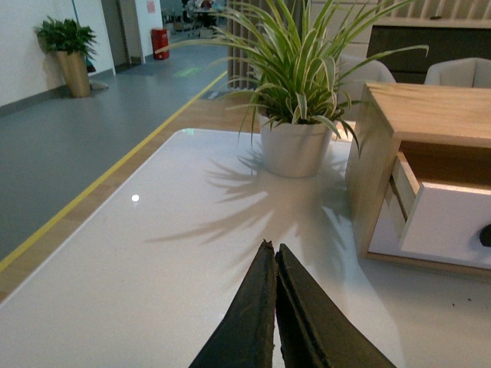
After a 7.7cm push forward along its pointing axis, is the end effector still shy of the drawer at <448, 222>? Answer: yes
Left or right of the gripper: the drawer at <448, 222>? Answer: right
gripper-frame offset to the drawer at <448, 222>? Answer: right by 18.3cm; down by 10.2cm; forward by 15.4cm
